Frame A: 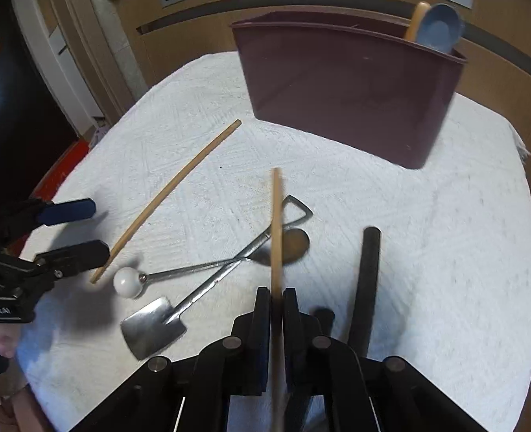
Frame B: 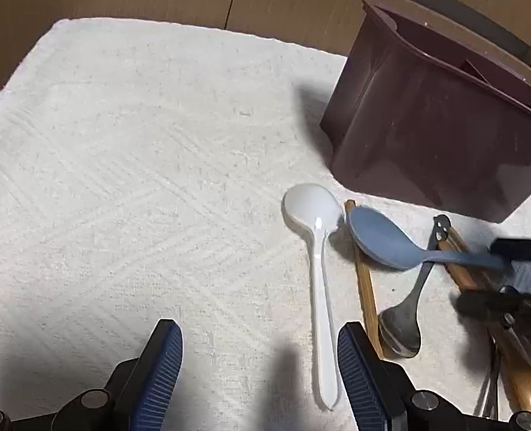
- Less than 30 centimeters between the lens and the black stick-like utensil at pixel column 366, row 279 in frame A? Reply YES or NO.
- YES
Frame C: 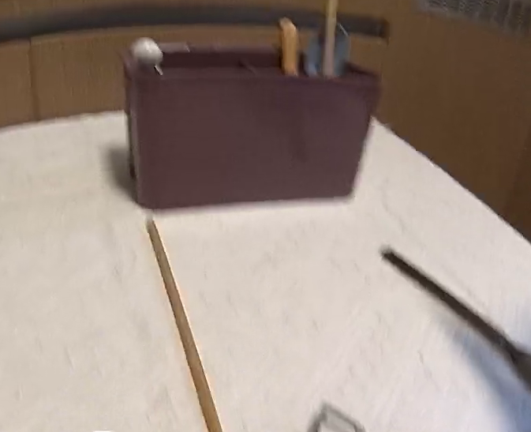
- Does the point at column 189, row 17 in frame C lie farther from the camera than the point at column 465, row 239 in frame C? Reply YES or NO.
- YES
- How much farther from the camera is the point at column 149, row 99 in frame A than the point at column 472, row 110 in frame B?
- 14.4 centimeters
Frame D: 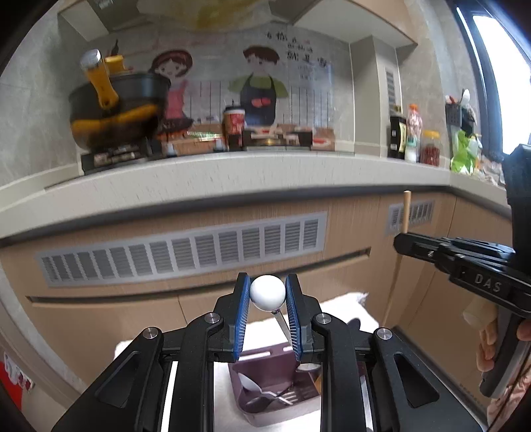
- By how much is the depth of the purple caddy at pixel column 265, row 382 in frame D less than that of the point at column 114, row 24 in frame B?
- 5.9 centimeters
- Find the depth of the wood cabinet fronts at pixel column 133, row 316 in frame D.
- about 31.1 centimeters
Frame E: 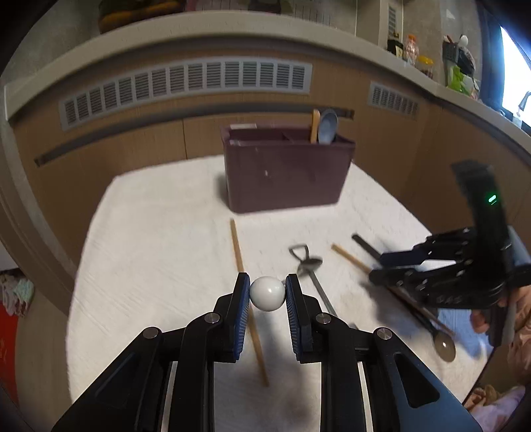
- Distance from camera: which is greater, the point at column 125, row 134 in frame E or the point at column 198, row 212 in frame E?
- the point at column 125, row 134 in frame E
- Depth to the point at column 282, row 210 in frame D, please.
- about 33.9 centimeters
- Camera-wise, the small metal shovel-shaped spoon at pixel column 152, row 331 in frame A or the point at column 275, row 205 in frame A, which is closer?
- the small metal shovel-shaped spoon at pixel column 152, row 331 in frame A
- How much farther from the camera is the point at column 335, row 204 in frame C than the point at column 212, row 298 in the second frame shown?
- 23.1 centimeters
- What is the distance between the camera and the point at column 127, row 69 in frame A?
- about 54.4 centimeters
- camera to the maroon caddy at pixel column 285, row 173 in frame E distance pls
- about 26.0 centimeters
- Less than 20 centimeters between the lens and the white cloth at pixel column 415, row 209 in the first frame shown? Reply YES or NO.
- YES
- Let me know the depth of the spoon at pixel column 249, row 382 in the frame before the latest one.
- about 20.2 centimeters
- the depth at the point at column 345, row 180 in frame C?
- about 39.3 centimeters
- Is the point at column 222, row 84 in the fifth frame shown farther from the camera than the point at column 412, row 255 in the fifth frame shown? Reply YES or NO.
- YES
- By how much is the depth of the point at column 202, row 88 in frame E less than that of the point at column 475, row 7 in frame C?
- 31.9 centimeters
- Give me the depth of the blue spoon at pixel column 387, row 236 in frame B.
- about 20.9 centimeters
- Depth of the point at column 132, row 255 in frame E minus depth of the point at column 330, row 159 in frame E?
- about -4.5 centimeters
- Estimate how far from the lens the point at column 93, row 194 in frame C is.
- about 35.8 centimeters
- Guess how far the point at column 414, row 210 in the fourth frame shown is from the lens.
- about 48.2 centimeters
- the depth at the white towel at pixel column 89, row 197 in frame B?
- about 17.8 centimeters
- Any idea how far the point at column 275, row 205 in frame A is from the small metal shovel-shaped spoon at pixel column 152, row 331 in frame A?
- about 11.9 centimeters
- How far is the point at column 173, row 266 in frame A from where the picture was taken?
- about 15.9 centimeters
